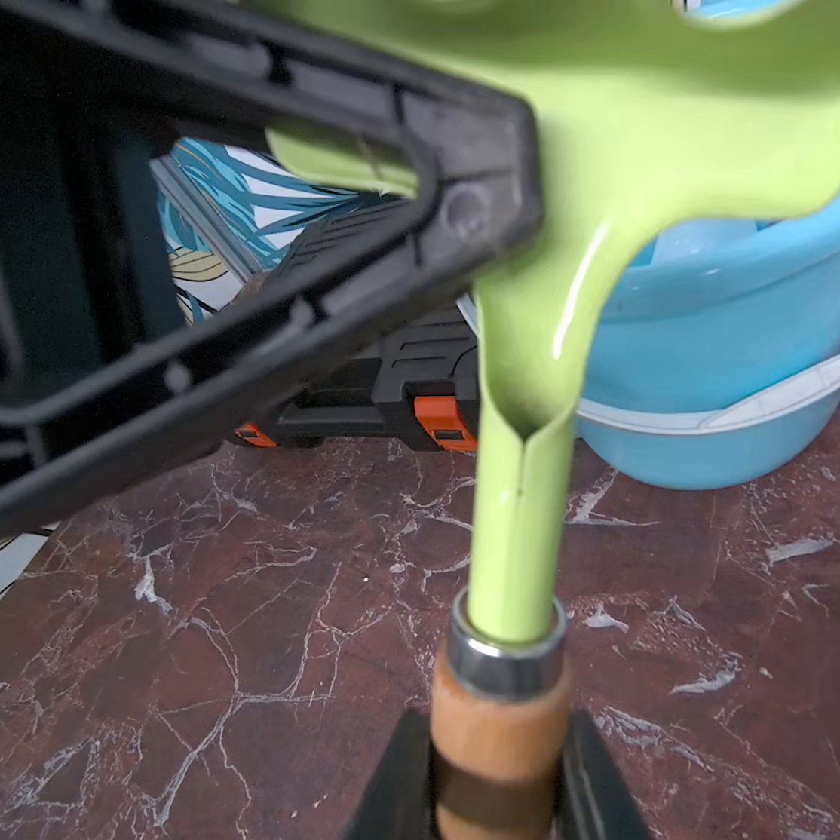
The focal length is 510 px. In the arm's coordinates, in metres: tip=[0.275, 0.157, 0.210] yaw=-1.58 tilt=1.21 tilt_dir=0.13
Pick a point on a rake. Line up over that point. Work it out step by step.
Rake: at (498, 704)
Where the gripper would land: (496, 735)
Gap right in the image: about 0.011 m
Gap up in the image: about -0.004 m
Image right, in the arm's axes = (cos(yaw), sin(yaw)) = (cos(-1.58), sin(-1.58)) = (-0.009, -1.000)
Image up, in the arm's axes = (-sin(yaw), cos(yaw)) = (1.000, -0.009)
Move = gap right * image right + gap up * image up = 0.011 * (-0.009, -1.000) + (-0.004) * (1.000, -0.009) = (-0.004, -0.011) m
Target = tip + move = (0.275, 0.157) + (-0.004, -0.011) = (0.271, 0.146) m
Length of the move = sqrt((-0.004)^2 + (-0.011)^2) = 0.012 m
Lined up to begin with (within 0.02 m)? 0.012 < 0.02, so yes
